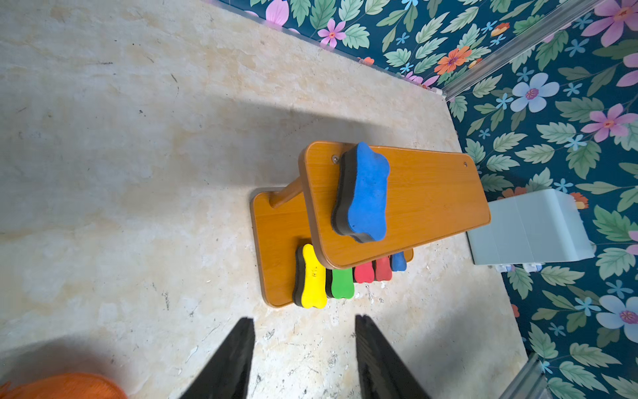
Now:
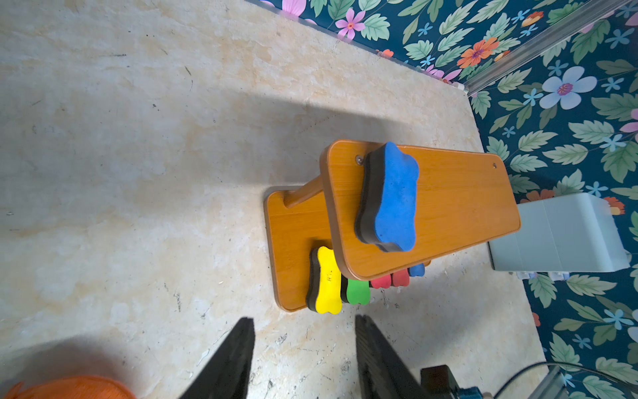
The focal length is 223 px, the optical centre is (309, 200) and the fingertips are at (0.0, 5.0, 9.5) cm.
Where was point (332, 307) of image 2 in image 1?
[317, 301]
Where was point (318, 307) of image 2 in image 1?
[304, 302]
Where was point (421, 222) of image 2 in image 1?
[395, 216]
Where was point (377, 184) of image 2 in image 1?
[350, 180]
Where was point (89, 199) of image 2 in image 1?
[76, 202]
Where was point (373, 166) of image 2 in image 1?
[348, 165]
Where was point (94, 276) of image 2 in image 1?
[82, 277]
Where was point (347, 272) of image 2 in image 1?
[325, 262]
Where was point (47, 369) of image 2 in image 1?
[35, 370]
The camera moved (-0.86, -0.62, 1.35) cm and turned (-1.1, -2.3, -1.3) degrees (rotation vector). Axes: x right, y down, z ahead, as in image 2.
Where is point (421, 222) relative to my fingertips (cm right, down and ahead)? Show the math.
In image 1: (395, 216)
Lens distortion: small
Corrected for the turn = (395, 216) rotated by (1.1, 2.3, 1.3) degrees = (405, 214)
Parallax in x = 405 − 421 = -16 px
Pixels from centre = 405 − 309 = 96 px
Depth = (focal length × move right − pixels from centre × move ahead) ÷ parallax = (223 × (-0.86) − 96 × 1.35) ÷ (-16) = (-191.78 − 129.6) ÷ (-16) = -321.38 ÷ (-16) = 20.1 cm
Right of the camera = (x − centre x) × depth ÷ focal length = (421 − 309) × 20.1 ÷ 223 = 10.1 cm
Down from the camera = (y − centre y) × depth ÷ focal length = (222 − 200) × 20.1 ÷ 223 = 2.0 cm
From the fingertips = (right, down, depth) − fingertips = (10.1, 2.0, 20.1) − (0.0, 5.0, 9.5) = (10.1, -3.0, 10.6) cm
Between the fingers? no
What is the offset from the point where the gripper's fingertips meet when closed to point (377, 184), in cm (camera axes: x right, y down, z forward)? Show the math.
In image 1: (350, 180)
Lens distortion: small
Corrected for the turn = (350, 180) rotated by (1.1, 2.3, 1.3) degrees = (360, 177)
Parallax in x = 360 − 377 = -17 px
Pixels from centre = 360 − 309 = 51 px
Depth = (focal length × move right − pixels from centre × move ahead) ÷ parallax = (223 × (-0.86) − 51 × 1.35) ÷ (-17) = (-191.78 − 68.85) ÷ (-17) = -260.63 ÷ (-17) = 15.3 cm
Right of the camera = (x − centre x) × depth ÷ focal length = (377 − 309) × 15.3 ÷ 223 = 4.7 cm
Down from the camera = (y − centre y) × depth ÷ focal length = (184 − 200) × 15.3 ÷ 223 = -1.1 cm
From the fingertips = (right, down, depth) − fingertips = (4.7, -1.1, 15.3) − (0.0, 5.0, 9.5) = (4.7, -6.1, 5.8) cm
Between the fingers? no
